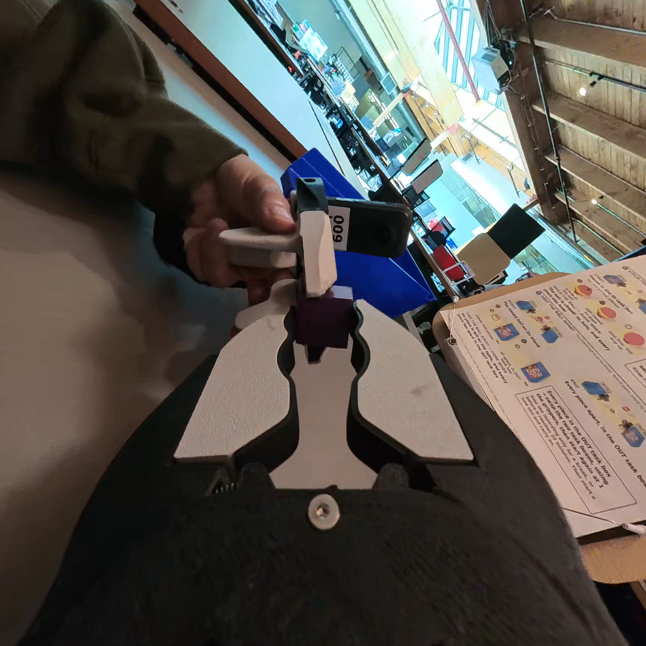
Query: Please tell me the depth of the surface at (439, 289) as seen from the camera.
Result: About 2103 millimeters
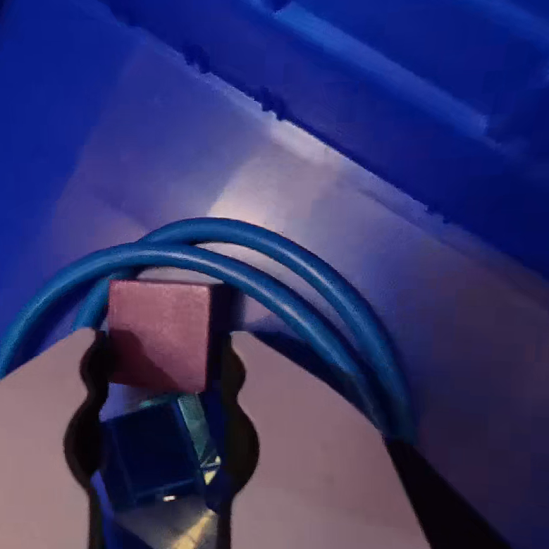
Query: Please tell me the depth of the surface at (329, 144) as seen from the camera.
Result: About 148 millimeters
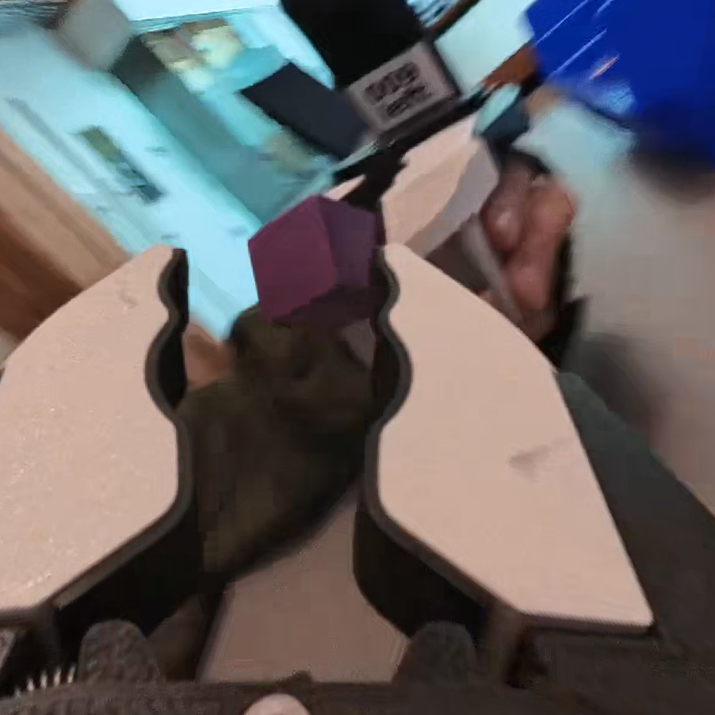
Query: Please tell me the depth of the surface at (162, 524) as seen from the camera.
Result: About 71 millimeters
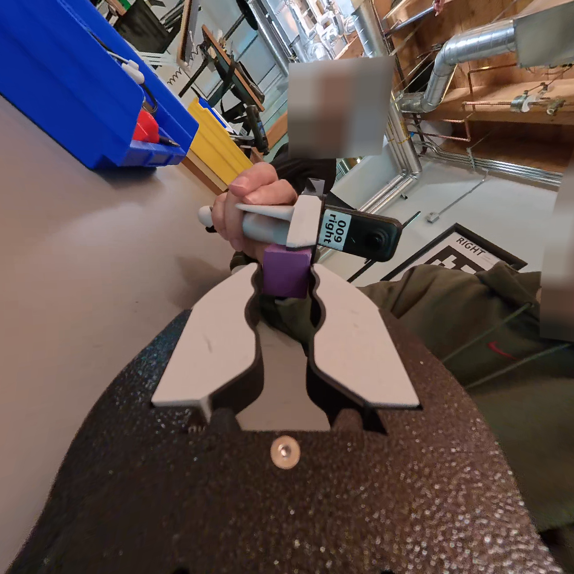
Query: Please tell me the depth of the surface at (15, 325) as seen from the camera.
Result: About 123 millimeters
